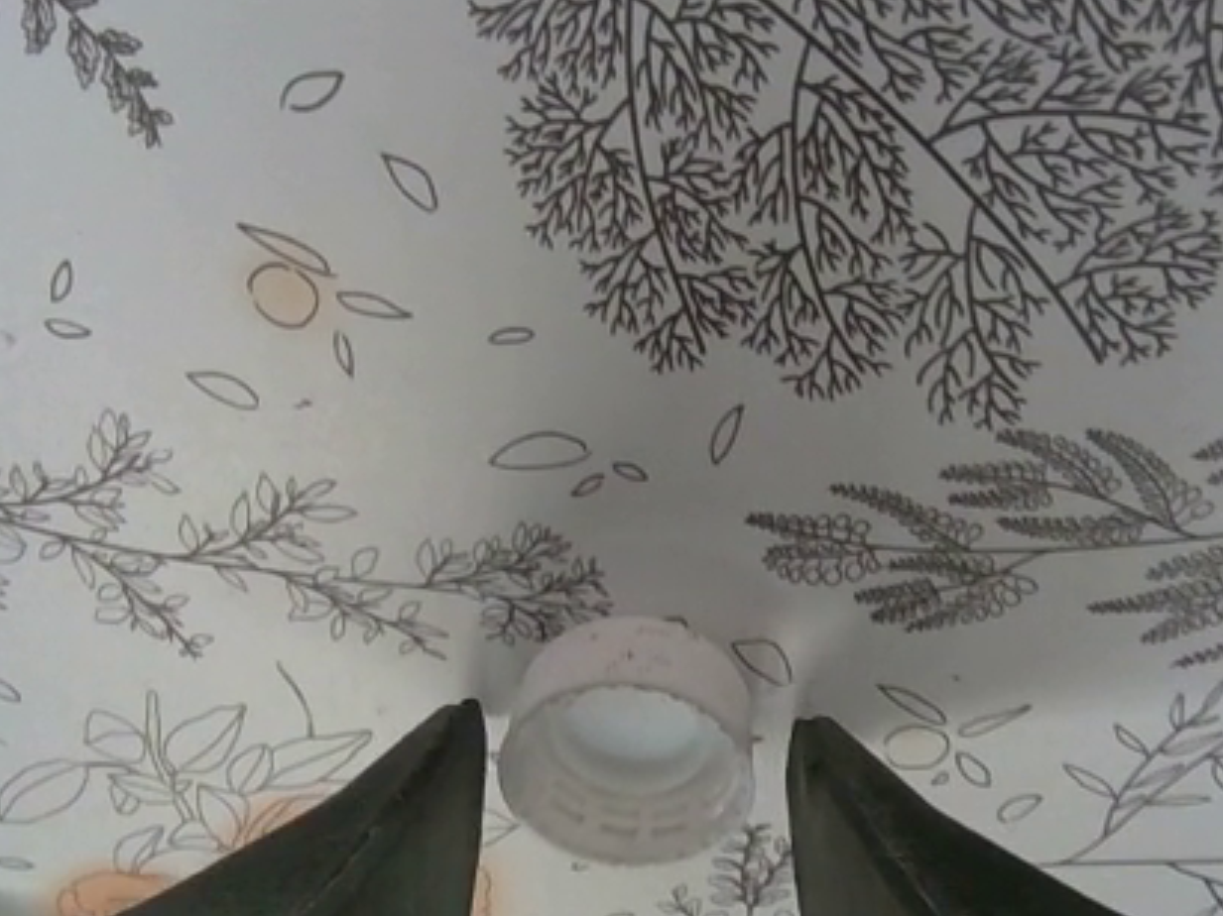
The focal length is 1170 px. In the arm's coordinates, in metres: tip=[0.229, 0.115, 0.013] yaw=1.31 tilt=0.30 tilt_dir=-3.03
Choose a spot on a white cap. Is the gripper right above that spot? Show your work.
White cap: pixel (629, 736)
Spot straight below the gripper: (632, 731)
Offset right in the image ≈ -0.001 m
Offset up in the image ≈ -0.001 m
Image right, in the arm's axes = (cos(yaw), sin(yaw)) = (cos(1.31), sin(1.31)) = (0.258, 0.966)
Image up, in the arm's axes = (-sin(yaw), cos(yaw)) = (-0.966, 0.258)
Move = offset right · image right + offset up · image up = -0.001 · (0.258, 0.966) + (-0.001) · (-0.966, 0.258) = (0.001, -0.001) m
Goal = tip + move = (0.229, 0.115) + (0.001, -0.001) = (0.230, 0.114) m
Length of the move = √(0.001² + (-0.001)²) = 0.001 m
Lined up (within 0.02 m)? 0.001 < 0.02, so yes
